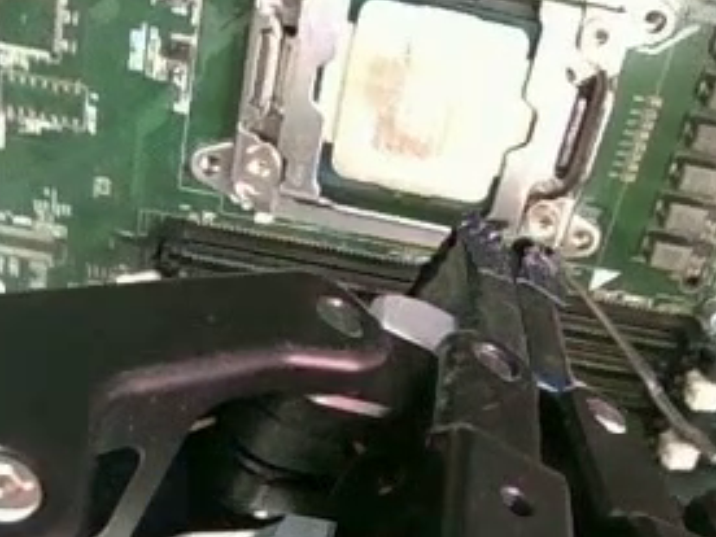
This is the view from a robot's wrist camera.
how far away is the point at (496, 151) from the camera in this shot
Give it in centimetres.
24.2
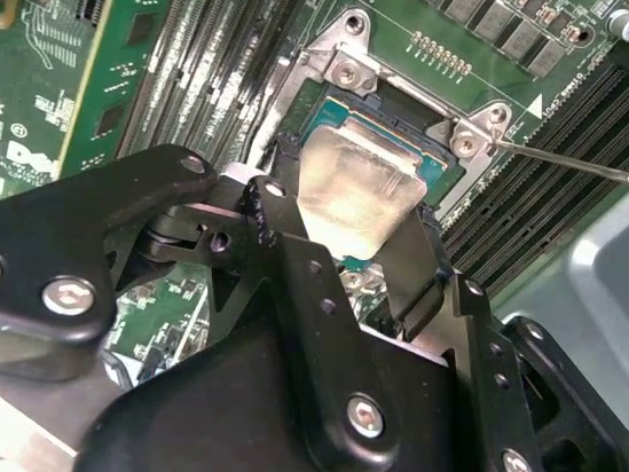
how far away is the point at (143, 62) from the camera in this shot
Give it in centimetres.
13.4
